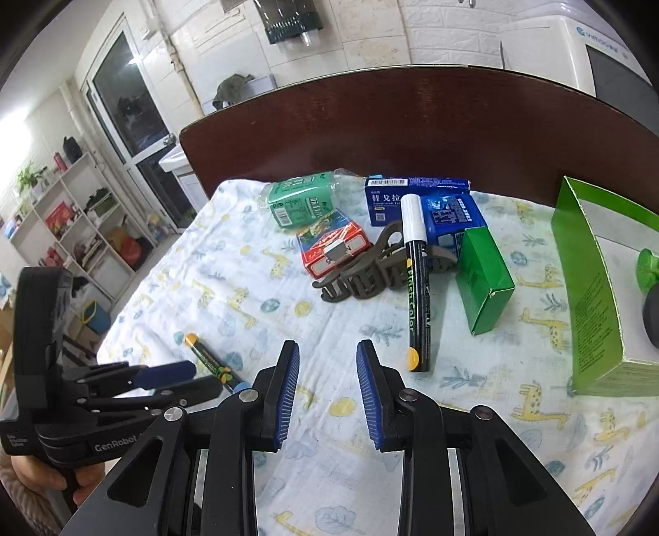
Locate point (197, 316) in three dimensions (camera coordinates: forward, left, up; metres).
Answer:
(0.270, 0.153, -0.041)

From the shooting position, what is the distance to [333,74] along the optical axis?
0.21 meters

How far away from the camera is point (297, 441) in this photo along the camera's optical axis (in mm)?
159

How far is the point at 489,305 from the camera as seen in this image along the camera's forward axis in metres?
0.14

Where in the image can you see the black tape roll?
[650, 315]

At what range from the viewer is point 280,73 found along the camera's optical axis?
0.65 m

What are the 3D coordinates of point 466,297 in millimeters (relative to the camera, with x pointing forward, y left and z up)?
(186, -113, -13)

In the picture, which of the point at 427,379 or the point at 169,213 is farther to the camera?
the point at 169,213

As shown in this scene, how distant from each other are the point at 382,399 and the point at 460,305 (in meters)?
0.15

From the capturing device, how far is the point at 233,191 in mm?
419

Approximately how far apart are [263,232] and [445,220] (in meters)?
0.24

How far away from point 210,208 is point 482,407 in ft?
1.65

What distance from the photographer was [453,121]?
0.669ft

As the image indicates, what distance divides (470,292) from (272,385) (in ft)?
0.52

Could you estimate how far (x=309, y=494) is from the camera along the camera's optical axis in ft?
0.43

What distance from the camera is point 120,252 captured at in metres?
1.65

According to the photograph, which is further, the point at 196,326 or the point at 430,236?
the point at 196,326
